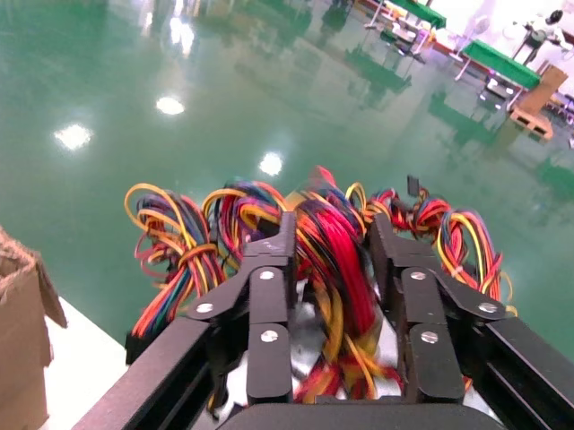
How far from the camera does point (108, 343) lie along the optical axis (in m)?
0.561

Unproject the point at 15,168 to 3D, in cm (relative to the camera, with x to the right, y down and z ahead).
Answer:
(-103.8, -17.7, 155.7)

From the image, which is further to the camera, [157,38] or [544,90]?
[544,90]

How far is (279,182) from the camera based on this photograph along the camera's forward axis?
6.736ft

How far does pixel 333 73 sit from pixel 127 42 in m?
1.726

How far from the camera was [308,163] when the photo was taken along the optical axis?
2.282 m

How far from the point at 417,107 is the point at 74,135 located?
290.5 cm

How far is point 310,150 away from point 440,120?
5.977 ft

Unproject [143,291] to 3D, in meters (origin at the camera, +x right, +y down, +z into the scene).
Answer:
(-0.490, 0.263, 1.364)

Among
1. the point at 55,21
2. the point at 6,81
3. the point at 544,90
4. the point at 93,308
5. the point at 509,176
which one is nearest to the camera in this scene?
the point at 93,308

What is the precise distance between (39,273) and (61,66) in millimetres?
2228

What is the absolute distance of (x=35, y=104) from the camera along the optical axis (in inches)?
73.10

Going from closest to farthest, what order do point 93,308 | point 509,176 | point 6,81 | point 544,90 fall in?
point 93,308
point 6,81
point 509,176
point 544,90

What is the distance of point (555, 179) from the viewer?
350.0cm

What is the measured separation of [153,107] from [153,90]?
184 mm

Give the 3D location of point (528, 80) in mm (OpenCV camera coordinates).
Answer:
(3000, -1676, 4662)

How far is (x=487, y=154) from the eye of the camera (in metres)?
3.381

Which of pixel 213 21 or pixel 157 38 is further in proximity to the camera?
pixel 213 21

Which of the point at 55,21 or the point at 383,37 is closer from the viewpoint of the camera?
the point at 55,21

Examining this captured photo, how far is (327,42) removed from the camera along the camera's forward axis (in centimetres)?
408.8

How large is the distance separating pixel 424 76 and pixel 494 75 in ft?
4.390

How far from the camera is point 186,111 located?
7.301 ft

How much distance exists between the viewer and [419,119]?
342.5 cm
